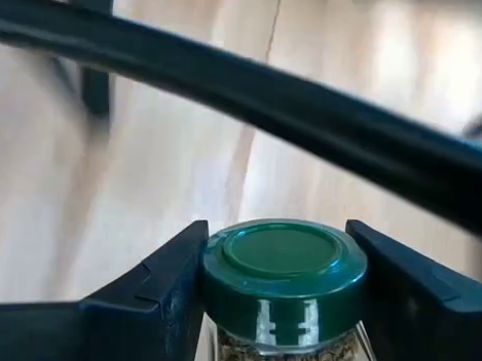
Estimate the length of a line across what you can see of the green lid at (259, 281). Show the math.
Real span: about 3.7 cm
Edge pixels: (202, 278), (363, 287)
Span in pixels = sqrt((363 - 202)^2 + (287 - 278)^2) = 161 px
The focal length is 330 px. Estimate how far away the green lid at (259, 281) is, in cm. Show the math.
Depth = focal length * real span / span in pixels = 330 * 3.7 / 161 = 7.6 cm
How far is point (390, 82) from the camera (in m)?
0.260
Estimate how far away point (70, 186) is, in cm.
19.9
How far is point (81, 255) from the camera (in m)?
0.189
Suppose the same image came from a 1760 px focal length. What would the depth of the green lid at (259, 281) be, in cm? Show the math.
Depth = focal length * real span / span in pixels = 1760 * 3.7 / 161 = 40.4 cm
